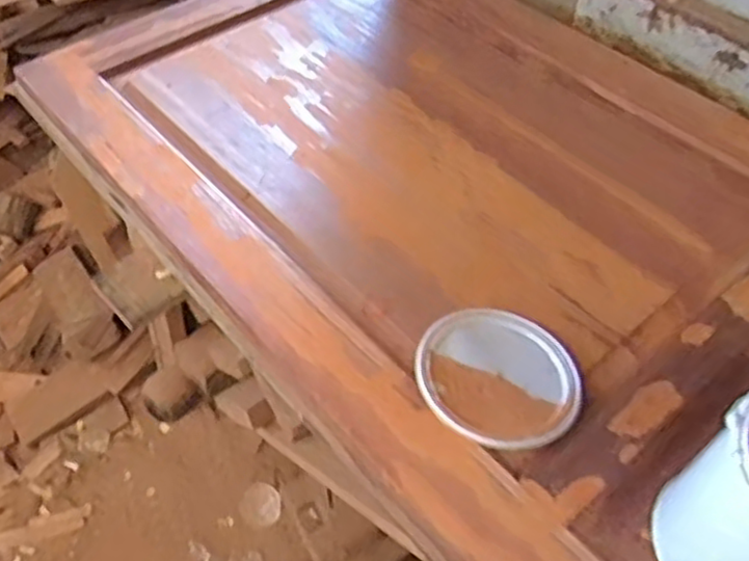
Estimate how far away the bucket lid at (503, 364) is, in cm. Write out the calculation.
Edges: (414, 379), (583, 379)
Actual span ≈ 18.8 cm
Span in pixels = 583 - 414 = 169 px
Focal length ≈ 710 px
Depth = focal length * actual span / span in pixels = 710 * 18.8 / 169 = 79.0 cm
